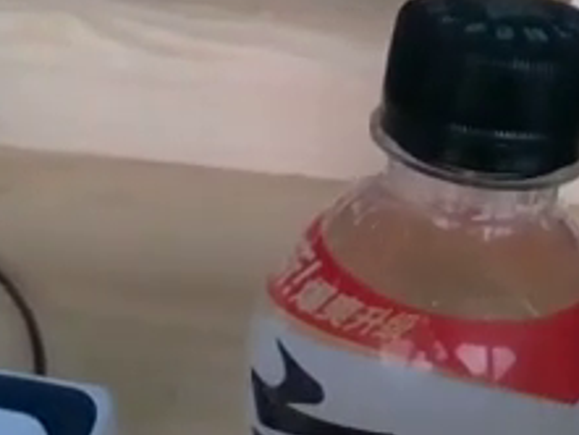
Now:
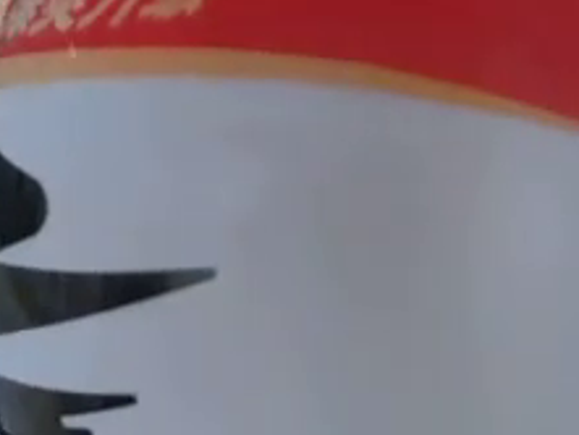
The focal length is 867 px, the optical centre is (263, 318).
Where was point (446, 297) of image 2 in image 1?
out of view
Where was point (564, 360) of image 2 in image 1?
out of view
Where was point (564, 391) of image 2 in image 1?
out of view
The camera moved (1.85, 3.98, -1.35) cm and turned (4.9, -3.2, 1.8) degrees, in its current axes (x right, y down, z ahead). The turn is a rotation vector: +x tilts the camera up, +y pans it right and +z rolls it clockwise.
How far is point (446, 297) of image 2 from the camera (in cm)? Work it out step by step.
Match in image 1: out of view, so can't triangulate
Estimated depth ≈ 6.1 cm
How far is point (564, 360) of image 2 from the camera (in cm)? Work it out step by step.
Match in image 1: out of view, so can't triangulate
Estimated depth ≈ 6.3 cm
